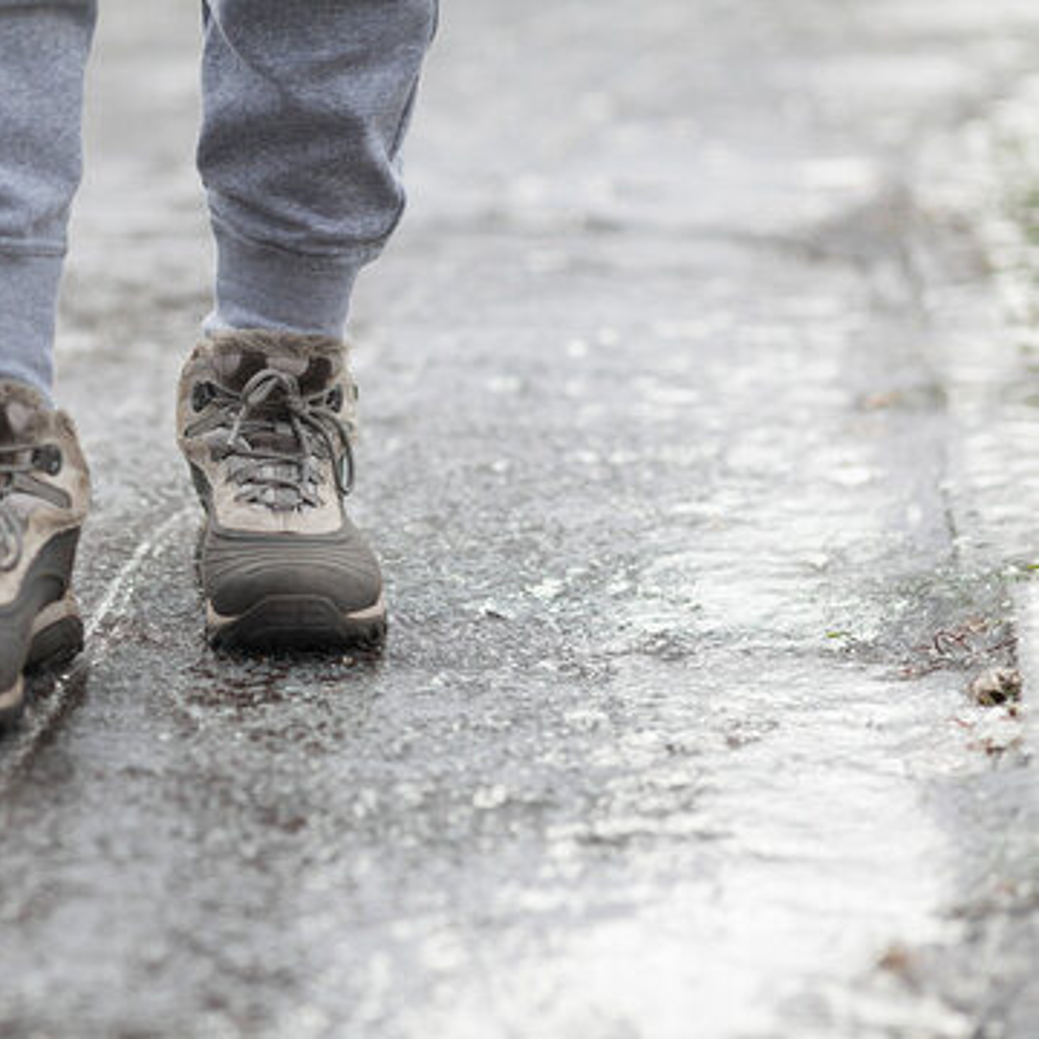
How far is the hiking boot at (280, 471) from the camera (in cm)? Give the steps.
Endpoints: (256, 331), (298, 650)
True size ≈ 18.8 cm
Apparent size = √((298 - 256)² + (650 - 331)²) = 322 px
Focal length ≈ 7720 px
Distance = focal length · true size / apparent size = 7720 · 18.8 / 322 = 450.7 cm
